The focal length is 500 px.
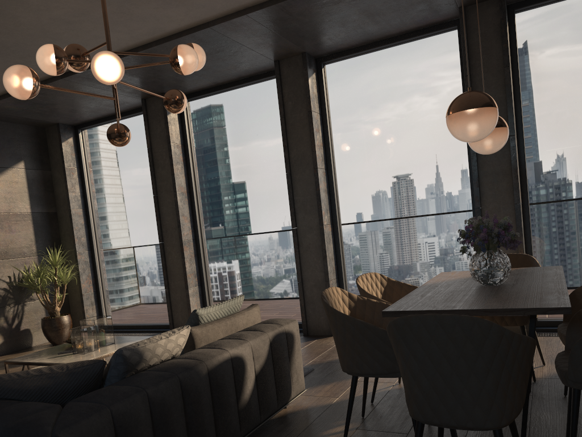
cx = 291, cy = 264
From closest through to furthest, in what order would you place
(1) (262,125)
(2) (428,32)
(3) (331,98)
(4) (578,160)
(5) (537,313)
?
1. (5) (537,313)
2. (4) (578,160)
3. (2) (428,32)
4. (3) (331,98)
5. (1) (262,125)

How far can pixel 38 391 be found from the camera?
7.20ft

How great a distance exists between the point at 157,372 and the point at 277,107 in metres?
4.16

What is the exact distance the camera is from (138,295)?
7.06 m

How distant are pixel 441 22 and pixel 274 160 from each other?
2234 mm

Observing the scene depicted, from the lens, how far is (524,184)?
183 inches

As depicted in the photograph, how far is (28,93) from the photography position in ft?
9.30

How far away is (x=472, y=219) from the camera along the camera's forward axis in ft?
9.01

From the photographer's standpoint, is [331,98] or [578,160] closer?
[578,160]

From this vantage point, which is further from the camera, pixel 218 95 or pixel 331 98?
pixel 218 95

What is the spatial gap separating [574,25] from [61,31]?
4.42 metres

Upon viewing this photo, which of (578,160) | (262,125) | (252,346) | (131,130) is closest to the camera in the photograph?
(252,346)

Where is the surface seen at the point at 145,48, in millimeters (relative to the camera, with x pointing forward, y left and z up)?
(4698, 1359, 2024)

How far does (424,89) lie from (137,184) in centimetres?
395

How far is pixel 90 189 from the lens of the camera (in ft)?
23.8

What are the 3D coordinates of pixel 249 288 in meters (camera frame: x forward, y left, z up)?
(6.21, 0.52, -0.30)

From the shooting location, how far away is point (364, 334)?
253 cm

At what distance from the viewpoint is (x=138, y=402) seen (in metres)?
2.10

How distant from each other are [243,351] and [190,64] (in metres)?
1.89

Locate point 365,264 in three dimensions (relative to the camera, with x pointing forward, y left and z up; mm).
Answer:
(5487, -811, -3)

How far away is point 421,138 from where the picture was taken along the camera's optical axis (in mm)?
5070

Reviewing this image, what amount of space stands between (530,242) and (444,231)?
80cm

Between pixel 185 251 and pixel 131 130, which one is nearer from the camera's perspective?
pixel 185 251
